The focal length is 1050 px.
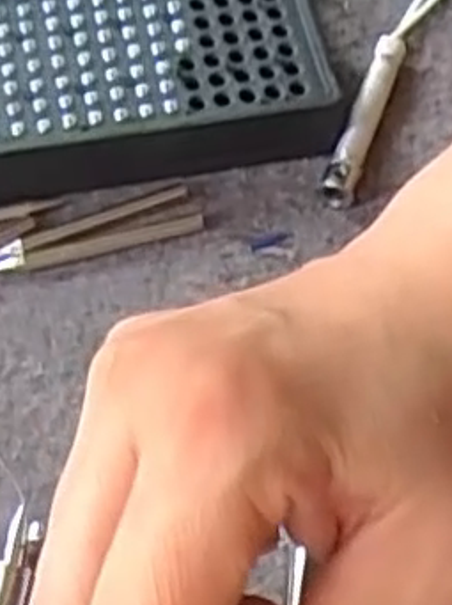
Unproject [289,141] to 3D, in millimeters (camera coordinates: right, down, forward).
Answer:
(19, -49, 327)

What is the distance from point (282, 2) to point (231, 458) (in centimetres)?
22.1

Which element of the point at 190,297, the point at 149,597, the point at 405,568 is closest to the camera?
the point at 149,597

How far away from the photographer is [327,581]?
0.618ft

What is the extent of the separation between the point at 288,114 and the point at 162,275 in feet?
0.199

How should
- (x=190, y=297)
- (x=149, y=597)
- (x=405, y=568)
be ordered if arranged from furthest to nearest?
(x=190, y=297)
(x=405, y=568)
(x=149, y=597)

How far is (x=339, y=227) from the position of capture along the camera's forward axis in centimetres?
32.3

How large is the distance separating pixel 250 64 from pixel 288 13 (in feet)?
0.080

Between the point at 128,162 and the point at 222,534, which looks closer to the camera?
the point at 222,534

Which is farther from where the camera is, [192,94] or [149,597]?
[192,94]

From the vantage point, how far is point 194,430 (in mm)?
168

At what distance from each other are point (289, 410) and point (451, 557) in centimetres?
4.3

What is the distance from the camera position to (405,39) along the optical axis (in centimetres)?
35.7

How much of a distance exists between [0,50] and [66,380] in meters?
0.113

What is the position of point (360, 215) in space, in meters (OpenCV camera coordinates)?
(0.041, -0.026, 0.328)

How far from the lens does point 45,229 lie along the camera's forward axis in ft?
1.041

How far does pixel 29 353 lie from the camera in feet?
0.978

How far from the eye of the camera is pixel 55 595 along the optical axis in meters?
0.178

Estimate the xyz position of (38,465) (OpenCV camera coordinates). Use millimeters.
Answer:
(-51, 44, 280)

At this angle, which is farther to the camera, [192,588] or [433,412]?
[433,412]

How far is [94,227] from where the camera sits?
319 mm

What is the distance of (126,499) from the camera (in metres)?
0.177

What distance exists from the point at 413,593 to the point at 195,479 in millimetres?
48
